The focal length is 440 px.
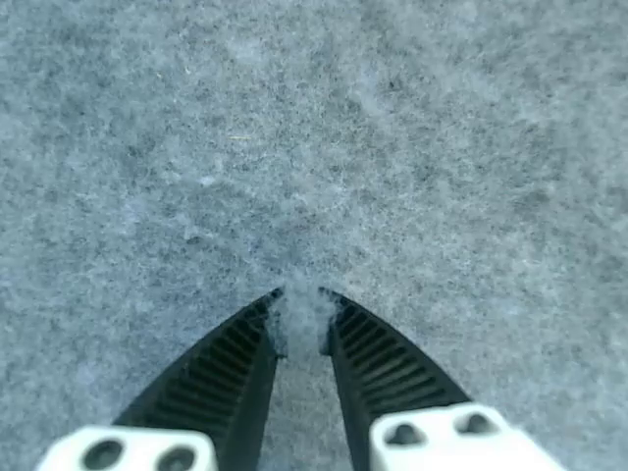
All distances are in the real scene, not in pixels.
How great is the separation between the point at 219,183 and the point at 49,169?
0.054 meters

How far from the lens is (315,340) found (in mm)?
127

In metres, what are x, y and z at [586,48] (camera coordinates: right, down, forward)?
(0.079, -0.054, 0.128)

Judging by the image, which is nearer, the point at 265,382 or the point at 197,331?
the point at 265,382

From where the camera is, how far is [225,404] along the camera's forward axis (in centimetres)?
8.6

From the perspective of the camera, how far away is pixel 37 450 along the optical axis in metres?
0.136

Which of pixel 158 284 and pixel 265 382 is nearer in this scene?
pixel 265 382

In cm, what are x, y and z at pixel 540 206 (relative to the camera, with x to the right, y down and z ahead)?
(6.5, -0.8, 12.8)

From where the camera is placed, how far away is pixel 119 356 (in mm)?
135

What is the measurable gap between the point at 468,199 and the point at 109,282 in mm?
110

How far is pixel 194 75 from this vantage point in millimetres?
136

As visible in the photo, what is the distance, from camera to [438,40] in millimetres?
131

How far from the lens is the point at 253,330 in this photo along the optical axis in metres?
0.113

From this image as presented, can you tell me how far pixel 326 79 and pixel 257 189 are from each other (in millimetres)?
39

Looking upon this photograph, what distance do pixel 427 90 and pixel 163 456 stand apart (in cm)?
11.3

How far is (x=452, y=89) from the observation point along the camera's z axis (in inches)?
5.12

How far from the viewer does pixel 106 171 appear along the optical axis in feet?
0.449

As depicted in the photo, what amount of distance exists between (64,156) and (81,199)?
0.048 ft

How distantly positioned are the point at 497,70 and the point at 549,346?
0.081m

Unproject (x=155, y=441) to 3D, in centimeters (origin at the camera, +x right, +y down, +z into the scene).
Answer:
(-2.5, 3.2, 7.0)
